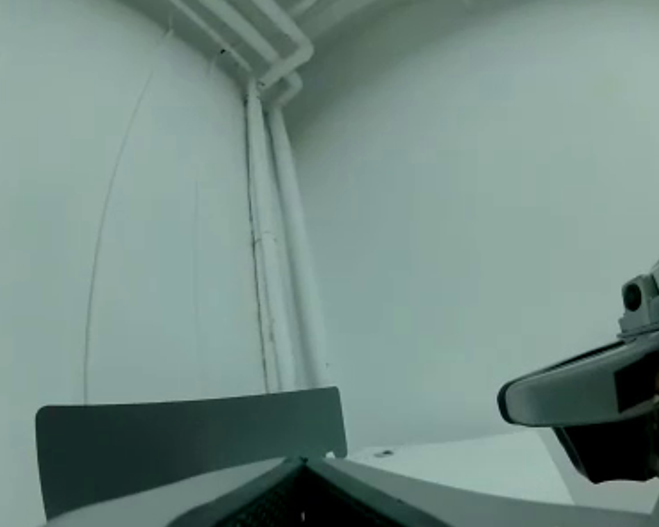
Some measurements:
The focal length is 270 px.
Question: i need the depth for point (426, 173)
(Unit: cm)
Answer: 123.2

Question: How much deeper does point (97, 342) sit in the image than point (91, 445), in cm?
Answer: 16.4

Question: What's farther from the viewpoint: point (130, 182) or point (415, 237)?
Answer: point (415, 237)

Question: Estimate depth: point (333, 332). (Unit: cm)
Answer: 119.9

Question: What's the distance to point (134, 314) from the camera position, in cm?
Answer: 49.8

